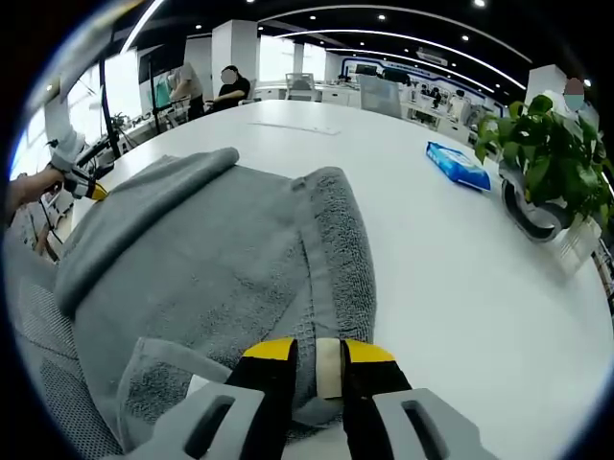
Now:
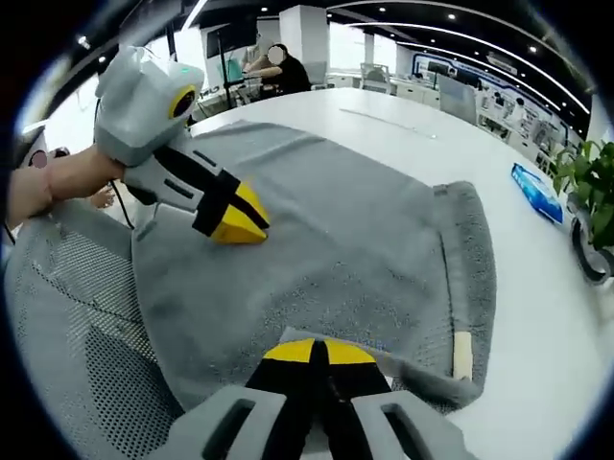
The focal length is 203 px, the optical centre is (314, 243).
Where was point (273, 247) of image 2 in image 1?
[146, 275]
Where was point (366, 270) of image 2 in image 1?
[214, 284]
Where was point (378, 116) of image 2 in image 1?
[281, 124]
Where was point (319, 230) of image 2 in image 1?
[182, 252]
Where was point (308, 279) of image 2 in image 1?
[167, 299]
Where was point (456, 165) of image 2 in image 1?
[353, 155]
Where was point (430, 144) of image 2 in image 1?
[328, 140]
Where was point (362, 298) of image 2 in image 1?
[208, 313]
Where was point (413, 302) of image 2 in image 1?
[262, 311]
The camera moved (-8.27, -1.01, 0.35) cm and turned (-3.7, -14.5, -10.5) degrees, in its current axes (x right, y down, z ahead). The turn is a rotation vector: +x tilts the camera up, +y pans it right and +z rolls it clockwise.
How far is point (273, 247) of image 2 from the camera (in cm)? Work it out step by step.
In image 1: (146, 275)
Lens distortion: too large to triangulate
Depth: about 17.1 cm
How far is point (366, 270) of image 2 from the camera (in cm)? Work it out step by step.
In image 1: (214, 284)
Lens distortion: too large to triangulate
Depth: about 15.3 cm
